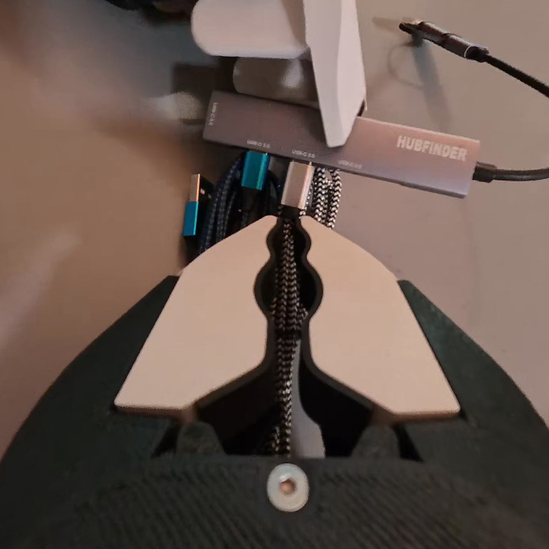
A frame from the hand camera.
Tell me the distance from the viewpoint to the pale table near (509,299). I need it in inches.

Looks like 7.5 inches.

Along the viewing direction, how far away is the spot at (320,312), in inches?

I'd say 3.4 inches.

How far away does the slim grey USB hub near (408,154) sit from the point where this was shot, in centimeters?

I'd estimate 12.7 centimeters.

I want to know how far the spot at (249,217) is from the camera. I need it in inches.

The camera is 5.7 inches from the spot at (249,217).

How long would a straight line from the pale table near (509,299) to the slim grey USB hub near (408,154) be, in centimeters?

That's roughly 11.5 centimeters.

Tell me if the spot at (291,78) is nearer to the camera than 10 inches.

yes

